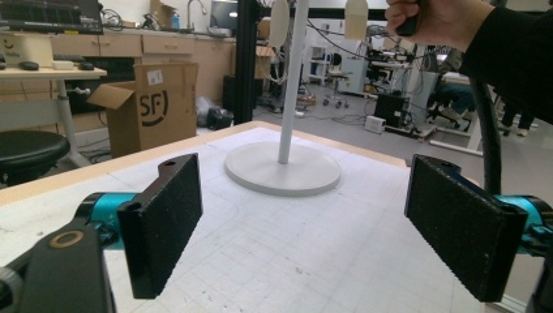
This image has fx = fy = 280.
The photo places pixel (337, 224) at a depth of 370 mm.
Straight-line distance, pixel (317, 223) to pixel (534, 226): 308 mm.
The depth of pixel (317, 223) is 369 mm.
Looking at pixel (451, 112) and pixel (256, 151), the camera sits closer to pixel (256, 151).
Between pixel (314, 282) and pixel (534, 226), the one lying at greater depth is pixel (314, 282).
Measured in 3D, the distance from pixel (127, 273) to pixel (314, 282) is 181 mm.
